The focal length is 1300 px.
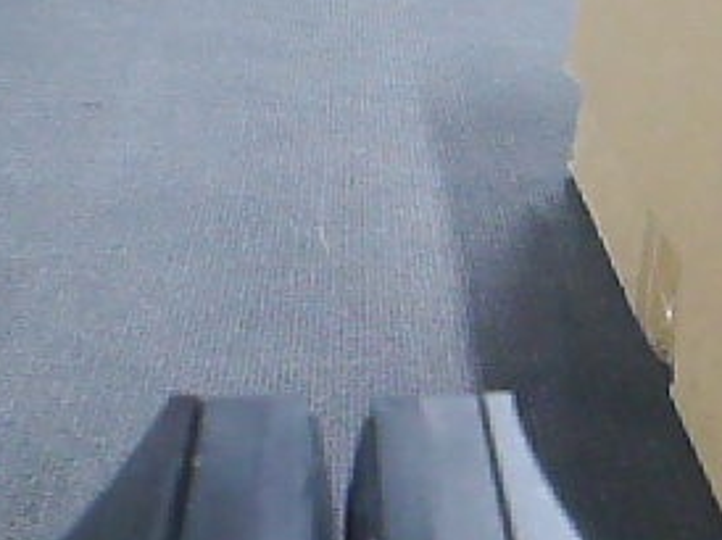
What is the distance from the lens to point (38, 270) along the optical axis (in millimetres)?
448

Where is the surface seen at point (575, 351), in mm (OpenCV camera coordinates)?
(70, 26, 433)

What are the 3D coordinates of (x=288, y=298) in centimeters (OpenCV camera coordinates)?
(-2.5, 1.0, 44.6)

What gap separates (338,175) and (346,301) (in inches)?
4.22

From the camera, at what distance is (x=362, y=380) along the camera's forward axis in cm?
40.5

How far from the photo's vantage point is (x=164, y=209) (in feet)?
1.639

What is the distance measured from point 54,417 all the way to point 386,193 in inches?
7.75

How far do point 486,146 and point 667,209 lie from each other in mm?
187

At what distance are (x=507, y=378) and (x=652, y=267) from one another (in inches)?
2.44

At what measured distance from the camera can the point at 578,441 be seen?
1.273 feet

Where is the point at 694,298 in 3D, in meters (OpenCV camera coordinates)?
(0.095, 0.008, 0.382)

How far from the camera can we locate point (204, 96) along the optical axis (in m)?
0.611

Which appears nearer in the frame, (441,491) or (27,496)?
(441,491)

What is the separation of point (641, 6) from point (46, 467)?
0.238m

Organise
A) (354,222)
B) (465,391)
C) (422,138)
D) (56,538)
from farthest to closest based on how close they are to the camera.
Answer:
(422,138), (354,222), (465,391), (56,538)

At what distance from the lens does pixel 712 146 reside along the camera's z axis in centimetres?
35.9

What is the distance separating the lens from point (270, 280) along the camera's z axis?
45.7 centimetres

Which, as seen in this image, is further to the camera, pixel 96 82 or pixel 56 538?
pixel 96 82

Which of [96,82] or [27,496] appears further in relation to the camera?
[96,82]

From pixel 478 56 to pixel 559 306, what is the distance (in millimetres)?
273

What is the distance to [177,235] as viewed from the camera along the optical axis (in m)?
0.480

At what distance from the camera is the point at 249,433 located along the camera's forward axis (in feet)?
0.321

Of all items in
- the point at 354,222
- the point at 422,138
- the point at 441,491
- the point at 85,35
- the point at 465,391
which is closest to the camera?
the point at 441,491
